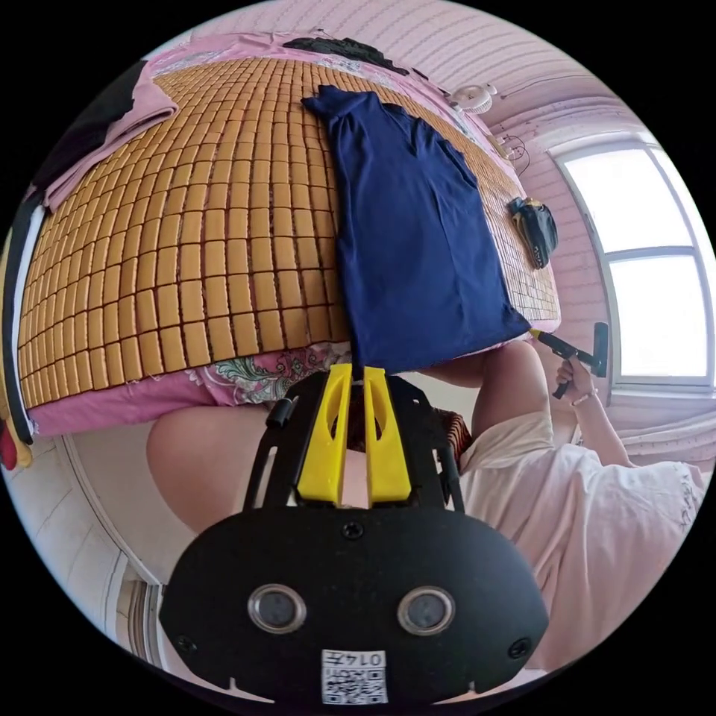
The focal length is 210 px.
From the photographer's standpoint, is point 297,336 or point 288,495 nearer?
point 288,495

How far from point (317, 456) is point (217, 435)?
0.176m

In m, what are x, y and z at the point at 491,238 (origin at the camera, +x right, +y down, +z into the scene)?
(0.355, -0.342, 0.440)

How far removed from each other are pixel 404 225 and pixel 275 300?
0.772 ft

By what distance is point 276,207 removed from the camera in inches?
7.78

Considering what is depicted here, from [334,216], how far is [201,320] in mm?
202

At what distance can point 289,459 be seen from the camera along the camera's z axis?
0.224ft

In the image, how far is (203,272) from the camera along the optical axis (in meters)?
0.165

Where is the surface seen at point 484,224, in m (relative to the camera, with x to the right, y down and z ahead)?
(0.337, -0.381, 0.431)

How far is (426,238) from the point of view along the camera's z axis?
30.7 centimetres

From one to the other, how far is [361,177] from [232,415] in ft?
1.215

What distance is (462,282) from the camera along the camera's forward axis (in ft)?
1.155

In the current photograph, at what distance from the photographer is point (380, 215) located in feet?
0.866

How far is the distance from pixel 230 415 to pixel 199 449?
5.2 cm

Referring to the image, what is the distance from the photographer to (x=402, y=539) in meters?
0.043

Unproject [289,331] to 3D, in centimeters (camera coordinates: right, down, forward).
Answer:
(-7.4, -3.5, 21.0)

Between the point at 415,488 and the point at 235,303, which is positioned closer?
the point at 415,488

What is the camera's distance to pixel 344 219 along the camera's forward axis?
0.755ft

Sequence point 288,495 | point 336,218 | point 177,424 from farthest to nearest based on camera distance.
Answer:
point 336,218 > point 177,424 > point 288,495

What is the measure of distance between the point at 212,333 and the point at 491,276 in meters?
0.555

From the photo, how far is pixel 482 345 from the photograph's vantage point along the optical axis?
0.418m

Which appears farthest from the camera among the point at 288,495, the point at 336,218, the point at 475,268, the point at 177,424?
the point at 475,268

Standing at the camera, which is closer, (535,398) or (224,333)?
(224,333)
